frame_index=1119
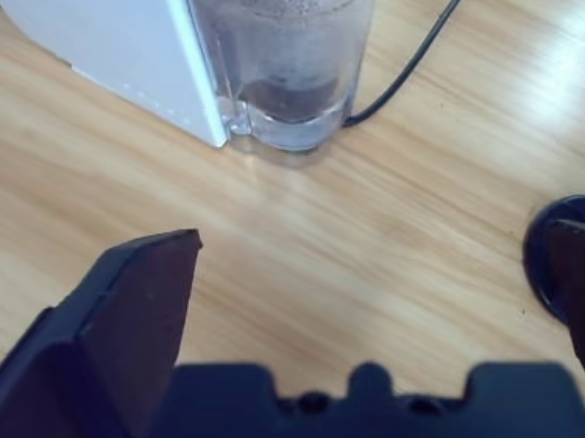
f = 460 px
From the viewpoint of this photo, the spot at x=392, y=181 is 34 cm away.
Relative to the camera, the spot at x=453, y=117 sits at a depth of 36 cm.
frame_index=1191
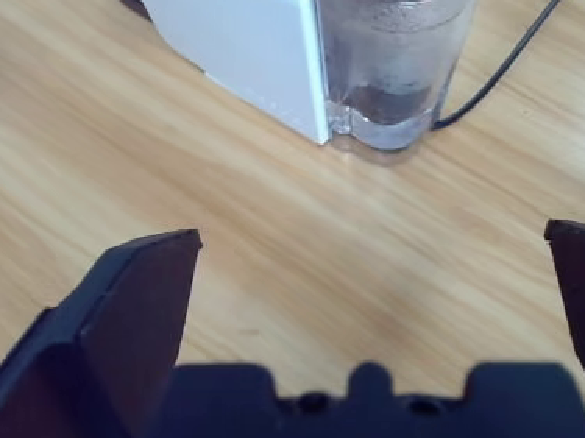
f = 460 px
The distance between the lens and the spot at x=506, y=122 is 38 cm.
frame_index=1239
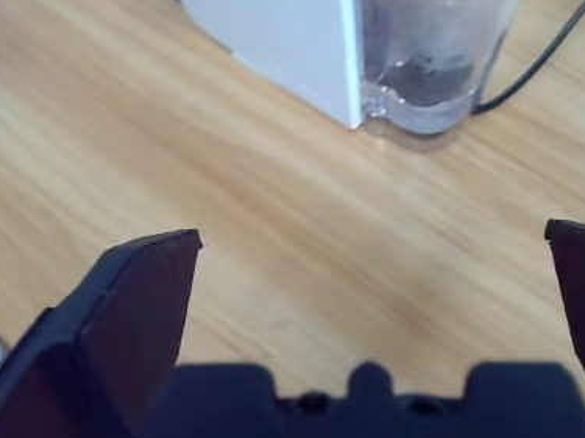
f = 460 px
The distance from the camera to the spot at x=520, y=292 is 29 cm.
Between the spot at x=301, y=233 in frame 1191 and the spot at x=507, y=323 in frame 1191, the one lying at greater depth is the spot at x=301, y=233 in frame 1191.
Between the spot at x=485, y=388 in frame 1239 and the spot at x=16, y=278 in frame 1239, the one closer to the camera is the spot at x=485, y=388 in frame 1239.
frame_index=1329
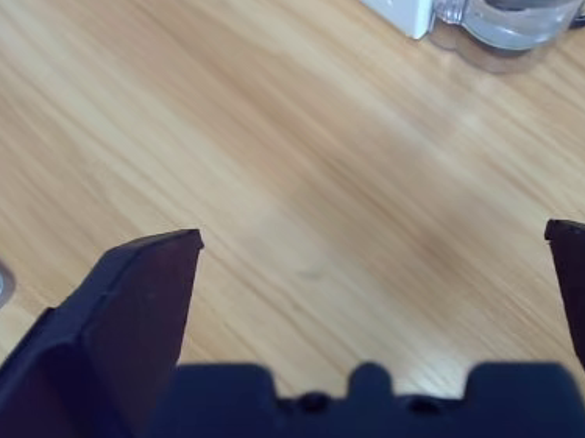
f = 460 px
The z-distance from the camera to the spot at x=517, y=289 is 24 cm.
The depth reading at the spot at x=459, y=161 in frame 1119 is 35 cm.
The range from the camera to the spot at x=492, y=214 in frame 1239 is 32 cm.
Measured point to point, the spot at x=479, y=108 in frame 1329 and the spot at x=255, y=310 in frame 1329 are 18 cm apart.
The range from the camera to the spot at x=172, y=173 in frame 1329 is 30 cm.
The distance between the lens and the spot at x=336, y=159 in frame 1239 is 35 cm.
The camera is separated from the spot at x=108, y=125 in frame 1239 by 40 cm.
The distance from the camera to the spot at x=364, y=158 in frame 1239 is 35 cm.
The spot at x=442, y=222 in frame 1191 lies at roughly 35 cm from the camera.
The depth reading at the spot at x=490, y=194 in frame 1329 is 26 cm.
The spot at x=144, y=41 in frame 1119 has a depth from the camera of 28 cm.
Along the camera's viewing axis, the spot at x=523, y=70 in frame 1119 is 38 cm out.
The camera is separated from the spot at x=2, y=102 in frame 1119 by 37 cm.
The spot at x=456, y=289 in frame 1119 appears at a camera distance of 31 cm.
